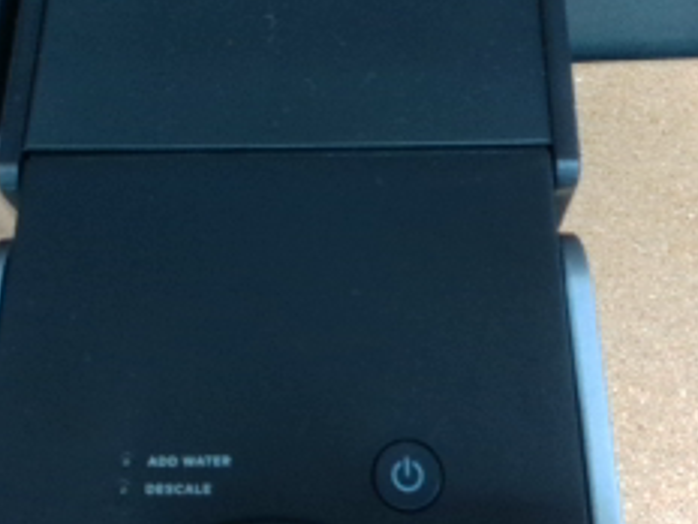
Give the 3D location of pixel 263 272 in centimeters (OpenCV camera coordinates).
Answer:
(-1.7, 0.2, 17.8)

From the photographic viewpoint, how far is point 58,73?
0.197m

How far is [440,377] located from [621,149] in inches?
15.54

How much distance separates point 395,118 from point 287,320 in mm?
49

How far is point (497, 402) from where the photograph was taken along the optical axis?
0.548ft

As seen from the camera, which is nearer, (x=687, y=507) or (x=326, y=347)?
(x=326, y=347)

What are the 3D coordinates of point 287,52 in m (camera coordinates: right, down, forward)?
(-0.013, -0.045, 0.198)

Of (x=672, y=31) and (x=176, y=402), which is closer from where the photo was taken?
(x=176, y=402)

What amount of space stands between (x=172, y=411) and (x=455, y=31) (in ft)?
0.325

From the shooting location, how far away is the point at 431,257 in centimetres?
17.8

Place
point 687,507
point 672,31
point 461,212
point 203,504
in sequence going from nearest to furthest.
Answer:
point 203,504 → point 461,212 → point 687,507 → point 672,31

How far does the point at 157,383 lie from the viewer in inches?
6.69

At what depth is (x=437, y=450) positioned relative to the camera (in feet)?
0.538

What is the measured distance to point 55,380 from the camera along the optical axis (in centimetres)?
17.1

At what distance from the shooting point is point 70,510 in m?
0.162

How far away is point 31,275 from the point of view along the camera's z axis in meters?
0.179

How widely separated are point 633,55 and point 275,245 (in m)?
0.440

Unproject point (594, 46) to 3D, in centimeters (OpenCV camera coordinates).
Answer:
(14.7, -12.9, 55.8)

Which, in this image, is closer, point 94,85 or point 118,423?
point 118,423

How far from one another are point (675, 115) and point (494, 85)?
1.246ft

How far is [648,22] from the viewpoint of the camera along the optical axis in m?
0.548

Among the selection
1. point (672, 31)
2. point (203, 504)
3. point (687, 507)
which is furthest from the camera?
point (672, 31)
